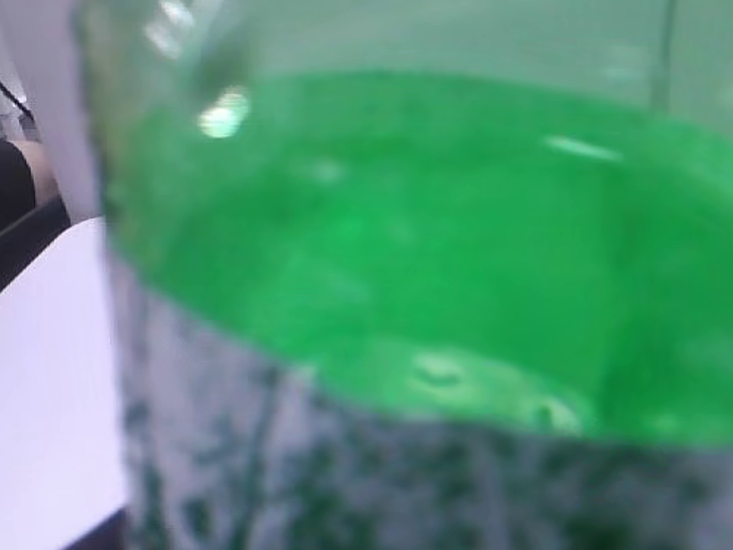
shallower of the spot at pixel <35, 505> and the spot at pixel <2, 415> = the spot at pixel <35, 505>
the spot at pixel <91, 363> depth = 0.33 m
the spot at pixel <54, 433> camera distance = 0.29 m
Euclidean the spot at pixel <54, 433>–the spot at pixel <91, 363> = 0.05 m
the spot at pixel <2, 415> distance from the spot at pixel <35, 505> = 0.06 m
